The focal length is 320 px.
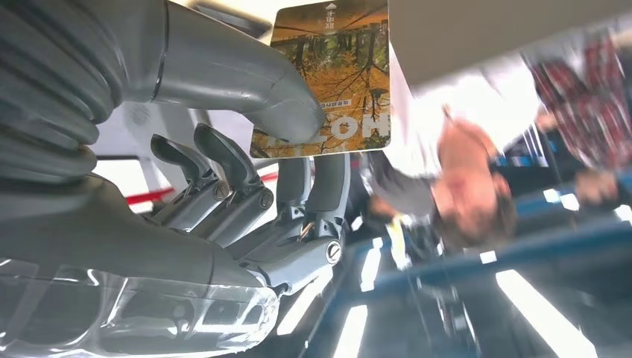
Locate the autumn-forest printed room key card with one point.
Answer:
(329,71)

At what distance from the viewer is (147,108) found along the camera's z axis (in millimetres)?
1274

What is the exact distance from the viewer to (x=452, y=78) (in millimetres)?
264

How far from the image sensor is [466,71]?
26.2 cm
